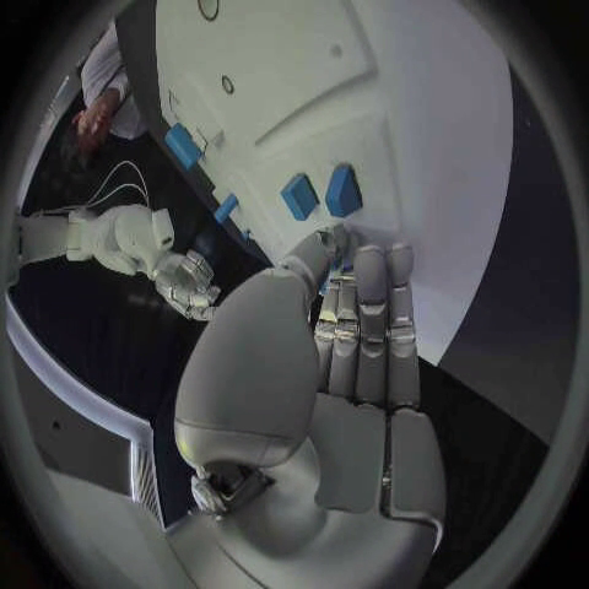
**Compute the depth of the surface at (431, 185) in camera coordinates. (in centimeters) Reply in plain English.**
Relative to the camera, the surface at (431, 185) sits at a depth of 5.1 centimetres.

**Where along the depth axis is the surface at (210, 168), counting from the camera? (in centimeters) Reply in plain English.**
Along the camera's viewing axis, the surface at (210, 168) is 22.1 centimetres out.

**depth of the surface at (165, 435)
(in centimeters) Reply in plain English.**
The distance between the camera and the surface at (165, 435) comes out to 92.8 centimetres.

